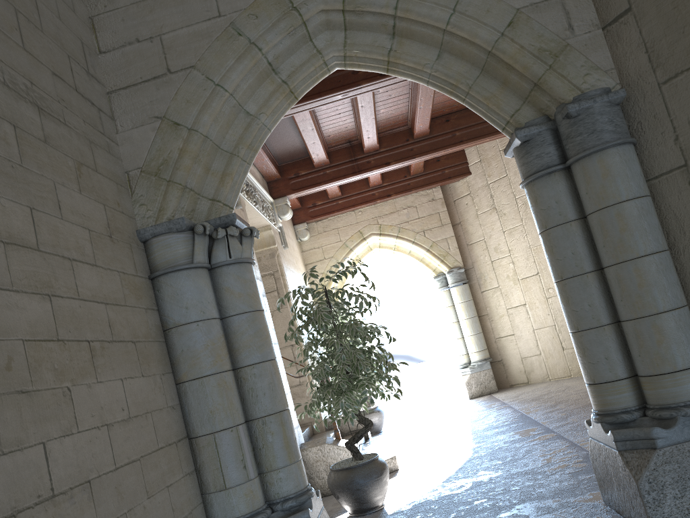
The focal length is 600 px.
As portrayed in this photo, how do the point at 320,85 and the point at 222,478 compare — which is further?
the point at 320,85

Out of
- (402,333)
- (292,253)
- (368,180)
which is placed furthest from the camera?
(402,333)

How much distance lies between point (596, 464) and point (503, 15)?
2053 mm

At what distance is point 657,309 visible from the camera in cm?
234

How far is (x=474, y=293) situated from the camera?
8.41m

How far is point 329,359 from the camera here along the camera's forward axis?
154 inches

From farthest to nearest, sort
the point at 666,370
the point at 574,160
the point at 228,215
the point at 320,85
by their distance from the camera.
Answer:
1. the point at 320,85
2. the point at 228,215
3. the point at 574,160
4. the point at 666,370

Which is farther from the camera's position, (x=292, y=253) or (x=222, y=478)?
(x=292, y=253)

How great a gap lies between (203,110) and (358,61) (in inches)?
29.8

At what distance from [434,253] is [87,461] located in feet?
22.8

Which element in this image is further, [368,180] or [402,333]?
[402,333]

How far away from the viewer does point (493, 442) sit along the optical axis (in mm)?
4858

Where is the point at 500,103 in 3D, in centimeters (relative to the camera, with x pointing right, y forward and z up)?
(69, 266, 82)

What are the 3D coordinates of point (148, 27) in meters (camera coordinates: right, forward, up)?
(-0.88, 2.67, 1.16)

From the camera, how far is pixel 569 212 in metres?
2.57

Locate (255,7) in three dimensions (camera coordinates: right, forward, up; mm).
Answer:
(-395, 2639, 1233)

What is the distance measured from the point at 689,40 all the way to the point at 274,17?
1672 mm

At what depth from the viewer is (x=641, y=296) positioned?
2369mm

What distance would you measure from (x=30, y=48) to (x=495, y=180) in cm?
666

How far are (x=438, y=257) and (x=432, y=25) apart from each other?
577 cm

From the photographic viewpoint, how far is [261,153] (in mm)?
5969

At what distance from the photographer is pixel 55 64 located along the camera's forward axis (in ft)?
7.30

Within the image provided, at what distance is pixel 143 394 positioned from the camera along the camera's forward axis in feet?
7.19
